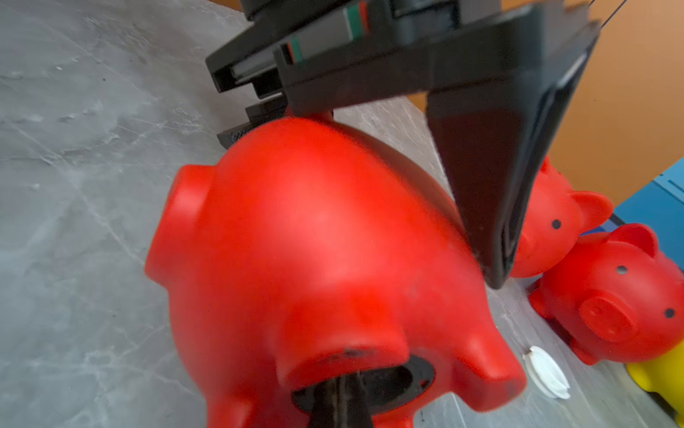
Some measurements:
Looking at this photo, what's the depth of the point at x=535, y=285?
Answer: About 33.4 cm.
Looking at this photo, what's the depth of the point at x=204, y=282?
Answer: About 7.7 cm.
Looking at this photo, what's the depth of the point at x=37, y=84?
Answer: About 17.5 cm.
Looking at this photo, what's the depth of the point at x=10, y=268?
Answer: About 11.1 cm.
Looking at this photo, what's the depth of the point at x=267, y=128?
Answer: About 9.0 cm.
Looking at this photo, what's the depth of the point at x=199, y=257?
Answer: About 7.8 cm.
